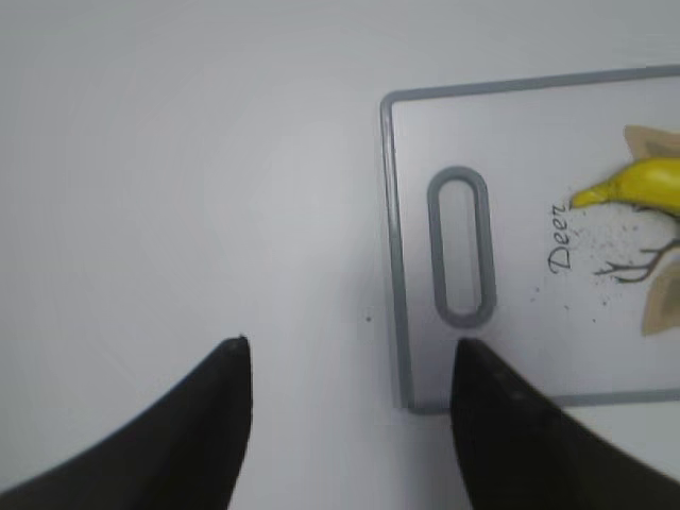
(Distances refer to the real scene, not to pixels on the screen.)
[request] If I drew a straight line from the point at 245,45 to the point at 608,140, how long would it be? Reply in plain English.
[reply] approx 26.0 centimetres
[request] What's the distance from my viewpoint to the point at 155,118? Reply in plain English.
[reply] It's 38.7 centimetres away.
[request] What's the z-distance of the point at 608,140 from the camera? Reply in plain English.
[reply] About 35.0 centimetres from the camera.
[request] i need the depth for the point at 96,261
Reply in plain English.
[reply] Maybe 39.0 centimetres.
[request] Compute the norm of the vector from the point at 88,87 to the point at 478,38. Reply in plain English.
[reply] ~28.6 centimetres
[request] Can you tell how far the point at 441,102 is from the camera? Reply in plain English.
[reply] It's 36.2 centimetres away.
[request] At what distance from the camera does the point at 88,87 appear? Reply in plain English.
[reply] It's about 39.3 centimetres away.
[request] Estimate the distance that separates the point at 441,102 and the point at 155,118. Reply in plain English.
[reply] approx 20.8 centimetres
